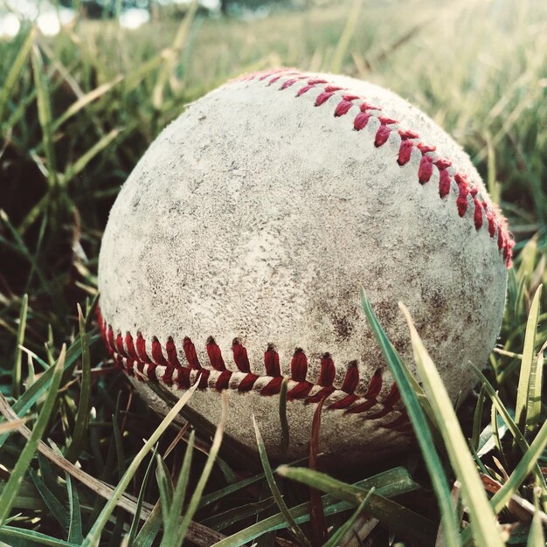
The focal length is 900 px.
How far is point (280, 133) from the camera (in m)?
0.165
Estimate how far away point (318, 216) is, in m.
0.158
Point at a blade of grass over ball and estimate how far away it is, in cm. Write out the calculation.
Position in the image: (133, 468)
Endpoints: (84, 545), (196, 383)
Apparent size = sqrt((196 - 84)^2 + (545 - 383)^2) = 197 px
True size ≈ 3.1 cm
Distance = focal length * true size / apparent size = 900 * 3.1 / 197 = 14.2 cm
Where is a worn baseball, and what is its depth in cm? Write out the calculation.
Position in the image: (301, 261)
Endpoints: (99, 279), (511, 240)
Apparent size = sqrt((511 - 99)^2 + (279 - 240)^2) = 414 px
True size ≈ 7.5 cm
Distance = focal length * true size / apparent size = 900 * 7.5 / 414 = 16.3 cm
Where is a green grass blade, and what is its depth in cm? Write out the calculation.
Position in the image: (417, 426)
Endpoints: (363, 290), (459, 542)
Apparent size = sqrt((459 - 363)^2 + (542 - 290)^2) = 270 px
True size ≈ 4.0 cm
Distance = focal length * true size / apparent size = 900 * 4.0 / 270 = 13.3 cm
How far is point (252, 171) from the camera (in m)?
0.162
